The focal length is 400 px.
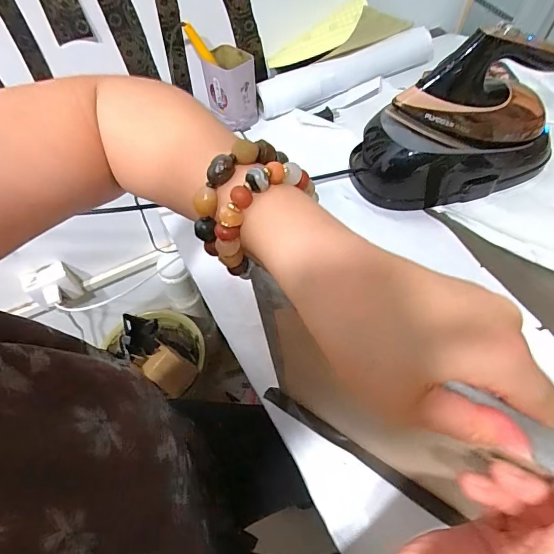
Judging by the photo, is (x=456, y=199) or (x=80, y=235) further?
(x=80, y=235)

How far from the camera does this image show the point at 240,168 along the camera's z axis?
21.0 cm

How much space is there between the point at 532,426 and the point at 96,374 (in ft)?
0.801

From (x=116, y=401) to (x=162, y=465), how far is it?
5.9 cm

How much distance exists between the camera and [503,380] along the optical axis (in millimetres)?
157

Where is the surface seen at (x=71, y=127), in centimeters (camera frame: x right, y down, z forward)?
(-13.0, -9.4, 25.1)

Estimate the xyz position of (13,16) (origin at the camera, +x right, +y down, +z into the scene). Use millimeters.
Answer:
(-349, -344, 523)

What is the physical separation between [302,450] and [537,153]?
0.545 m

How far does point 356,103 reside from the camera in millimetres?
735

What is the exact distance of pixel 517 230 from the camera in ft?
1.810

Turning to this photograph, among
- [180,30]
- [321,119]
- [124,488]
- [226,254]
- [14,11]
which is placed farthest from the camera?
[321,119]

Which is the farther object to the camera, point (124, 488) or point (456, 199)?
point (456, 199)

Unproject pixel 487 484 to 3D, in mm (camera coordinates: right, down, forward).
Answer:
(103, 102, 194)

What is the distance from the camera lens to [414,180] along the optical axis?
22.43 inches

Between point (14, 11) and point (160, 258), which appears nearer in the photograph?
point (14, 11)

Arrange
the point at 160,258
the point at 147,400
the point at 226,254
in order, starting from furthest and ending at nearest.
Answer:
the point at 160,258 > the point at 147,400 > the point at 226,254

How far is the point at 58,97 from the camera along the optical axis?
0.256m

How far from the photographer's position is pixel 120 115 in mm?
257

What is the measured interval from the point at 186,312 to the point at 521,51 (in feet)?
2.852

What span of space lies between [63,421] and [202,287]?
34.3 cm

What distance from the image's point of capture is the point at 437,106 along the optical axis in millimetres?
511

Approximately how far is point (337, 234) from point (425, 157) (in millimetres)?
426

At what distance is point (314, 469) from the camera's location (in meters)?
0.419
